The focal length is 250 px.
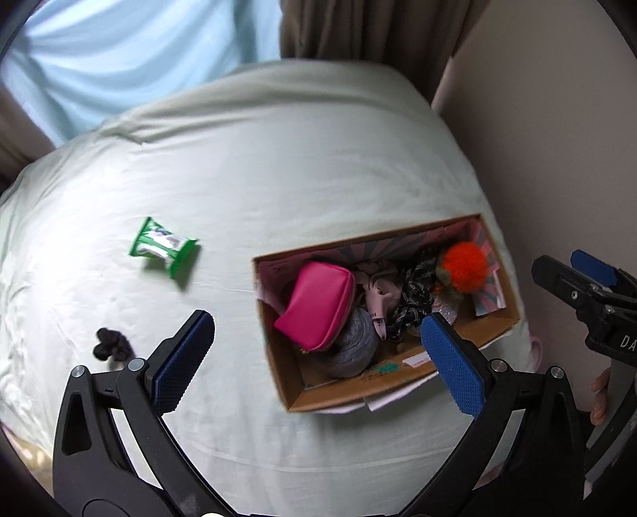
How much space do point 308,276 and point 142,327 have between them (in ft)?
0.97

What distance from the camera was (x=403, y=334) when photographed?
315mm

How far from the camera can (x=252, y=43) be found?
61.2 cm

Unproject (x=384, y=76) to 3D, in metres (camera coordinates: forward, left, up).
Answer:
(0.507, -0.174, 0.443)

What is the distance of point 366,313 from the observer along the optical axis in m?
0.28

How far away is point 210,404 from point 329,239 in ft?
1.02

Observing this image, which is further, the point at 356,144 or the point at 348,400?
the point at 356,144

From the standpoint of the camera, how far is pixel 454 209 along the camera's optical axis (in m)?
0.39

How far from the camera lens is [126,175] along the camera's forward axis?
410 millimetres

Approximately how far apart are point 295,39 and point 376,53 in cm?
26.0

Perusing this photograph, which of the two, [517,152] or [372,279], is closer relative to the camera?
[372,279]

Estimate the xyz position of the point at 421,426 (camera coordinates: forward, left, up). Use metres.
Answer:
(0.263, -0.151, -0.265)

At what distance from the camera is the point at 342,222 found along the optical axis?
1.251 feet

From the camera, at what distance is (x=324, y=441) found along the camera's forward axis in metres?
0.26

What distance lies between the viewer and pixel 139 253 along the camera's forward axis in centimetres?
32.1

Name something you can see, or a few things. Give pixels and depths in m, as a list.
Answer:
- black-and-white patterned scrunchie (412, 308): 0.286 m
- cardboard box (401, 391): 0.213 m

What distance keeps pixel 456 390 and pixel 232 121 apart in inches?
22.10

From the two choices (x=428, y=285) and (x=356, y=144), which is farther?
(x=356, y=144)
